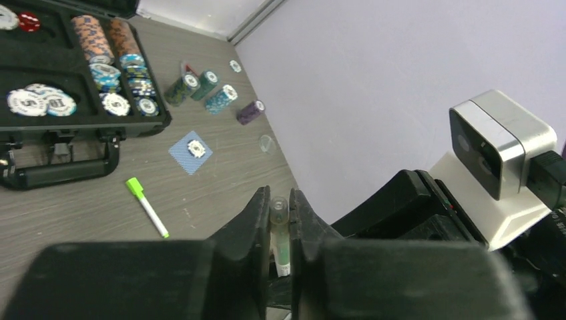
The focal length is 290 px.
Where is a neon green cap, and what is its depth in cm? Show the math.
Location: (132, 183)
Endpoints: (129, 178), (142, 198)
Span in the image = √((142 − 129)² + (198 − 178)²) = 24 px
Real span ≈ 3.6 cm
Distance = focal length × real span / span in the image = 290 × 3.6 / 24 = 43.5 cm
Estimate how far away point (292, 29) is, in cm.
80.5
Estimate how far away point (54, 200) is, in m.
0.363
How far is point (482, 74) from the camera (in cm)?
60.0
